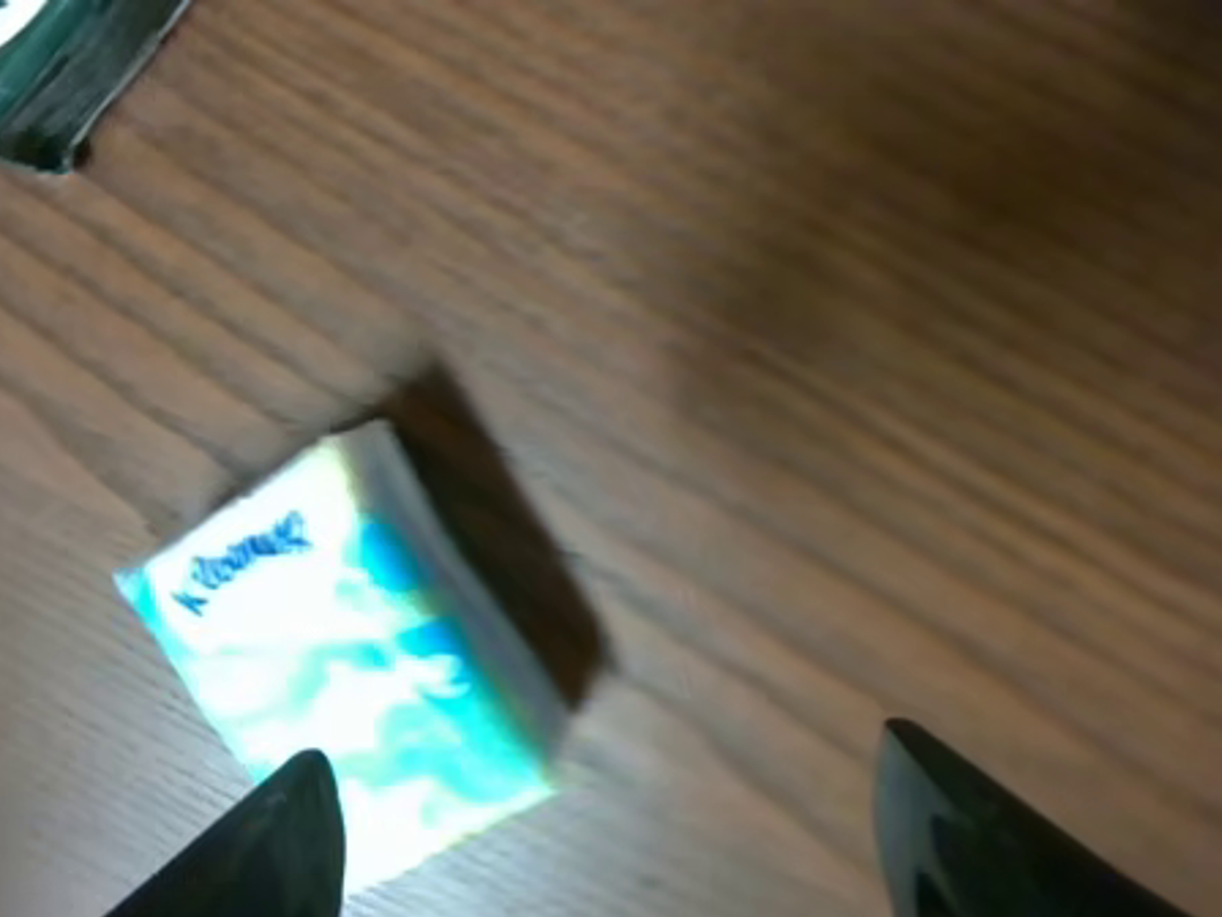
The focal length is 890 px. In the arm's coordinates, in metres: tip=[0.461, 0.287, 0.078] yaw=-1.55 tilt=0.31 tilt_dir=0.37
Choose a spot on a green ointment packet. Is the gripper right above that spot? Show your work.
Green ointment packet: at (6, 69)
Spot straight below the gripper: (630, 604)
Gap right in the image ≈ -0.101 m
Gap up in the image ≈ 0.095 m
Image right, in the arm's axes = (cos(yaw), sin(yaw)) = (cos(-1.55), sin(-1.55)) = (0.021, -1.000)
Image up, in the arm's axes = (-sin(yaw), cos(yaw)) = (1.000, 0.021)
Move = gap right × image right + gap up × image up = -0.101 × (0.021, -1.000) + 0.095 × (1.000, 0.021) = (0.093, 0.103) m
New position = tip + move = (0.461, 0.287) + (0.093, 0.103) = (0.554, 0.390) m
Distance to move = √(0.093² + 0.103²) = 0.139 m
Lined up (within 0.02 m)? 0.139 ≥ 0.02, so no
